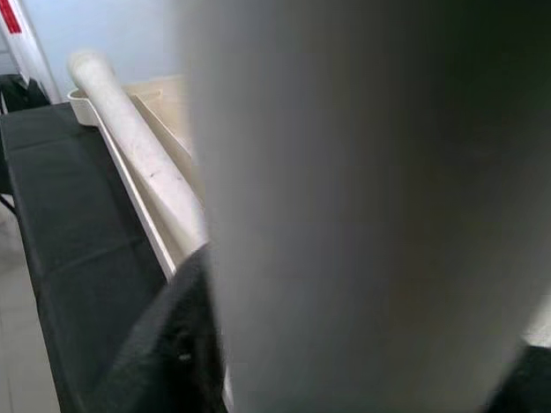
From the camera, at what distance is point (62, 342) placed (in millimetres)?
191

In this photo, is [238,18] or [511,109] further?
[238,18]

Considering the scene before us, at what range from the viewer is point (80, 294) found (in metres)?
0.212

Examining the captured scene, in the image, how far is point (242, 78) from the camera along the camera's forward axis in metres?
0.065

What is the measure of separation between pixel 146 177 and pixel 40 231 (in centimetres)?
9.0

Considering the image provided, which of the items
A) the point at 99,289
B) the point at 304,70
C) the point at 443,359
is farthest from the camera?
the point at 99,289

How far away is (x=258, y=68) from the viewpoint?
0.121ft

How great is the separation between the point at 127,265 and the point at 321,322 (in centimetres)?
20.1

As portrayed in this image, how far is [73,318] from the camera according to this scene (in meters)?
0.200

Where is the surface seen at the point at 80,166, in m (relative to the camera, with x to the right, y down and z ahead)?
(-0.181, -0.037, 0.332)

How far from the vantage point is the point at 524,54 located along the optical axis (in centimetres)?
3.8

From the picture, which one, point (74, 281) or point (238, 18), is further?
point (74, 281)

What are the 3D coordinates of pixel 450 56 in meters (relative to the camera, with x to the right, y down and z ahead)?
(0.019, -0.016, 0.039)

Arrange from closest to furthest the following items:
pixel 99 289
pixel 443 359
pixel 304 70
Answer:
pixel 304 70
pixel 443 359
pixel 99 289

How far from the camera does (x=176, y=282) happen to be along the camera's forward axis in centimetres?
7.4

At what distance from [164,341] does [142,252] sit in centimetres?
18.8

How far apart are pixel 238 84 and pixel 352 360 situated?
0.173 ft

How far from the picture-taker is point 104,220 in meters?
0.267

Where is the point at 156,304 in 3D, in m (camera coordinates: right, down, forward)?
(-0.023, 0.019, 0.070)

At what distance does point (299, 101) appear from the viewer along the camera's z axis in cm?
4.3

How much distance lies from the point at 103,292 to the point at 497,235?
21.6cm

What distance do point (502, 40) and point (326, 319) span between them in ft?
0.142

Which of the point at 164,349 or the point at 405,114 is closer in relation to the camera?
the point at 405,114
